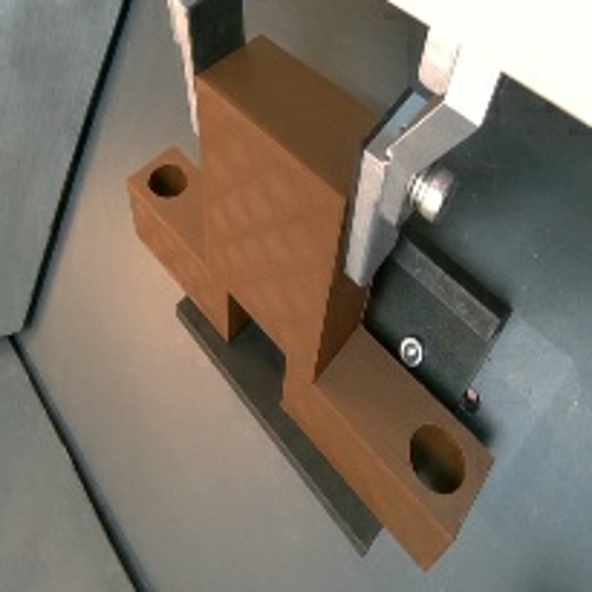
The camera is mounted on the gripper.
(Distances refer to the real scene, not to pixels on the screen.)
Q1. Distance, the spot at pixel (446, 249) to the spot at pixel (218, 287)?
A1. Approx. 3.8 inches

Q2. What distance is the spot at pixel (382, 555) from the camera at?
A2. Approx. 8.3 inches

Q3. how far apart the spot at pixel (38, 281) and the spot at pixel (7, 134)
A3. Approx. 3.6 inches

Q4. which one is more distant the spot at pixel (7, 134) or the spot at pixel (414, 391)
A4. The spot at pixel (7, 134)

